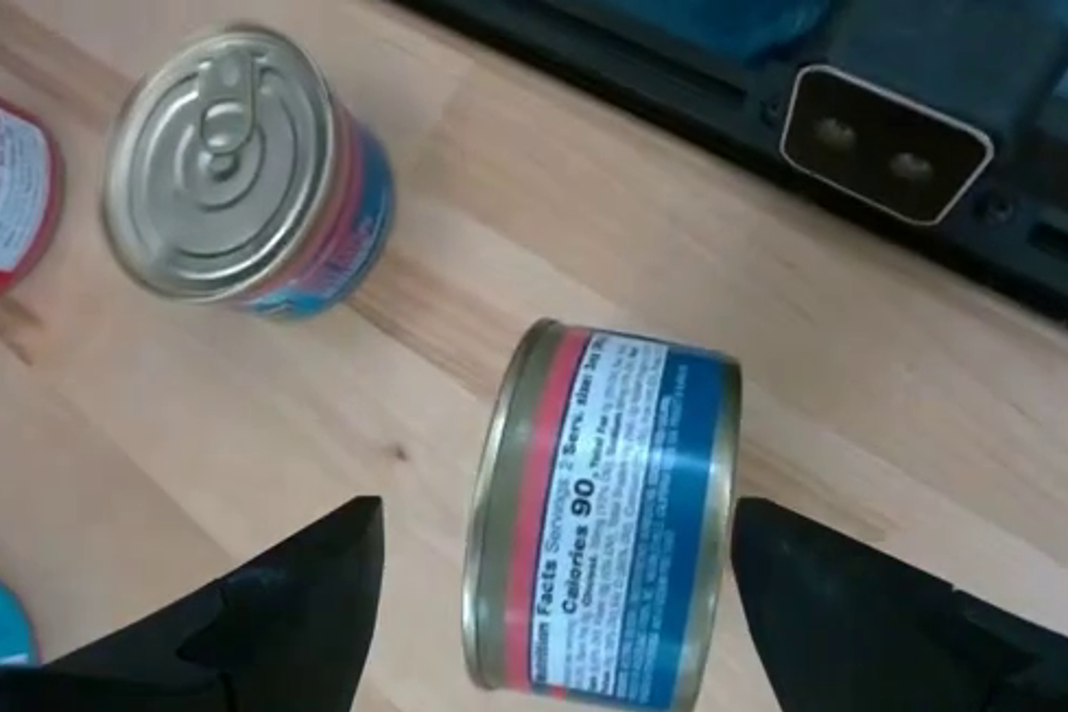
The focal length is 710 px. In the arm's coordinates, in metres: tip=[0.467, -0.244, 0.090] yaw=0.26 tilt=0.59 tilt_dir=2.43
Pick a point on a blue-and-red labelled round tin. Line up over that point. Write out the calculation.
Blue-and-red labelled round tin: at (606, 479)
Spot straight below the gripper: (587, 519)
Error right in the image ~ 0.003 m
Error up in the image ~ 0.007 m
Image right, in the arm's axes = (cos(yaw), sin(yaw)) = (cos(0.26), sin(0.26)) = (0.966, 0.257)
Image up, in the arm's axes = (-sin(yaw), cos(yaw)) = (-0.257, 0.966)
Move = error right * image right + error up * image up = 0.003 * (0.966, 0.257) + 0.007 * (-0.257, 0.966) = (0.001, 0.008) m
Goal = tip + move = (0.467, -0.244) + (0.001, 0.008) = (0.468, -0.236) m
Distance to move = sqrt(0.001**2 + 0.008**2) = 0.008 m
Lined up already (within 0.02 m)? 0.008 < 0.02, so yes
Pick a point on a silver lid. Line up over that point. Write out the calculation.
Silver lid: at (217, 186)
Spot straight below the gripper: (587, 519)
Error right in the image ~ -0.118 m
Error up in the image ~ 0.093 m
Image right, in the arm's axes = (cos(yaw), sin(yaw)) = (cos(0.26), sin(0.26)) = (0.966, 0.257)
Image up, in the arm's axes = (-sin(yaw), cos(yaw)) = (-0.257, 0.966)
Move = error right * image right + error up * image up = -0.118 * (0.966, 0.257) + 0.093 * (-0.257, 0.966) = (-0.138, 0.060) m
Goal = tip + move = (0.467, -0.244) + (-0.138, 0.060) = (0.329, -0.184) m
Distance to move = sqrt((-0.138)**2 + 0.060**2) = 0.150 m
Lined up already (within 0.02 m)? 0.150 >= 0.02, so no
